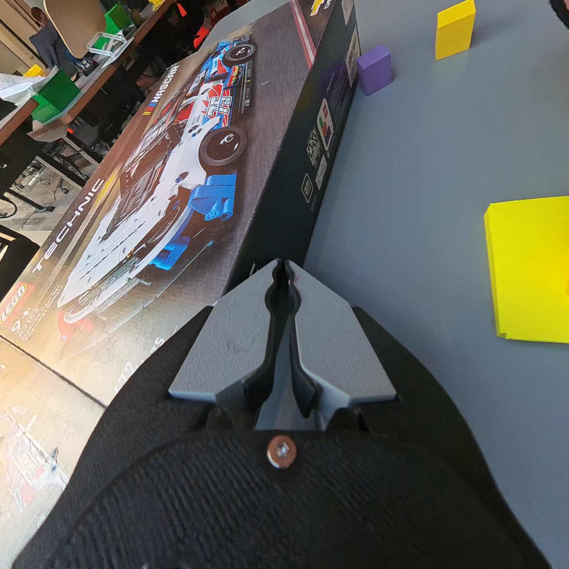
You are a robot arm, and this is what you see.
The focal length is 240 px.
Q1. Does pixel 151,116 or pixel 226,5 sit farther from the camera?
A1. Pixel 226,5.

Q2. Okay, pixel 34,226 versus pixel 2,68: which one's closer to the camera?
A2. Pixel 34,226.

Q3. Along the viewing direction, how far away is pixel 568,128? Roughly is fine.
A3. 0.15 m.

